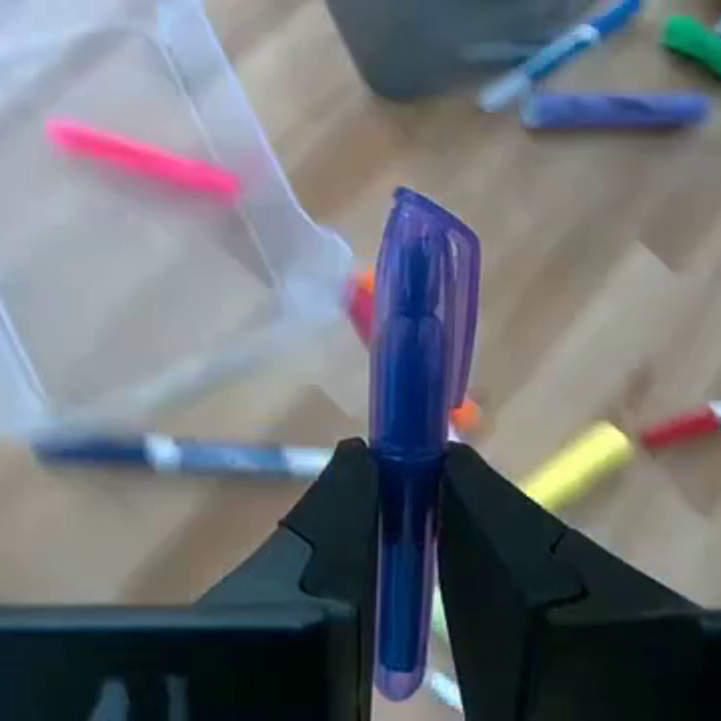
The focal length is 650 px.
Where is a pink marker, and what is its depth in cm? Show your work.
Pixel: (135, 157)
Endpoints: (47, 129), (238, 188)
Span in pixels = sqrt((238 - 47)**2 + (188 - 129)**2) = 200 px
Actual span ~ 9.0 cm
Distance = focal length * actual span / span in pixels = 650 * 9.0 / 200 = 29.2 cm
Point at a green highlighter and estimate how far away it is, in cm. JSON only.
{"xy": [685, 37], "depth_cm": 39.4}
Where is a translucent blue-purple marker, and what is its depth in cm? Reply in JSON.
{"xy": [427, 257], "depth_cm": 9.0}
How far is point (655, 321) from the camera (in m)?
0.370
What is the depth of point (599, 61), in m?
0.387
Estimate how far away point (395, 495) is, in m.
0.098
